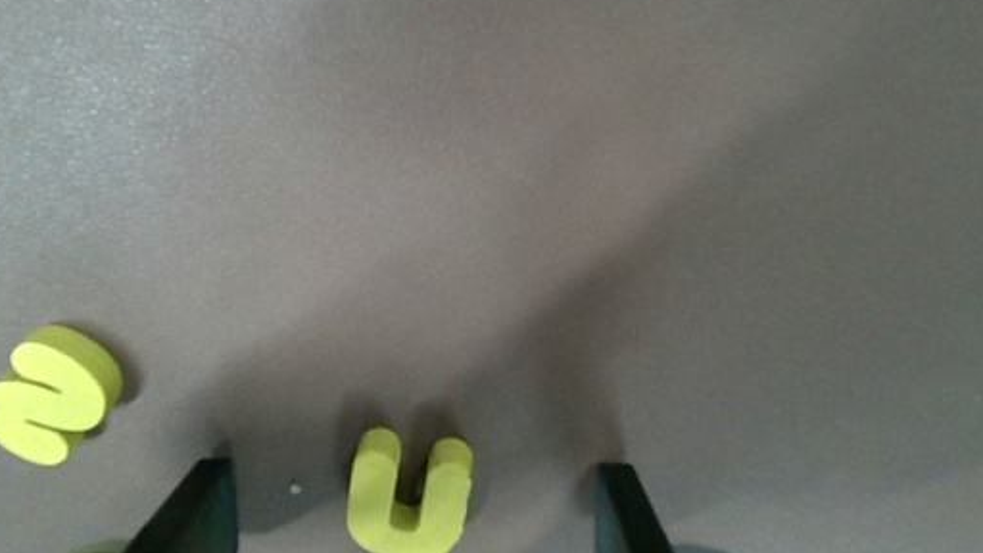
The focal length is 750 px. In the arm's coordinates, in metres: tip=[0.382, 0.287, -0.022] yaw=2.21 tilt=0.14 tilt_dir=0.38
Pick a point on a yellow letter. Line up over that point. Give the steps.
Yellow letter: at (64, 388)
Where the gripper would land: (422, 490)
Error right in the picture ~ -0.063 m
Error up in the picture ~ 0.036 m
Picture right, in the arm's axes = (cos(yaw), sin(yaw)) = (cos(2.21), sin(2.21)) = (-0.597, 0.803)
Picture up, in the arm's axes = (-sin(yaw), cos(yaw)) = (-0.803, -0.597)
Move = error right * picture right + error up * picture up = -0.063 * (-0.597, 0.803) + 0.036 * (-0.803, -0.597) = (0.009, -0.072) m
Goal = tip + move = (0.382, 0.287) + (0.009, -0.072) = (0.391, 0.215) m
Length of the move = sqrt(0.009**2 + (-0.072)**2) = 0.073 m
Already lined up (within 0.02 m)? 0.073 >= 0.02, so no
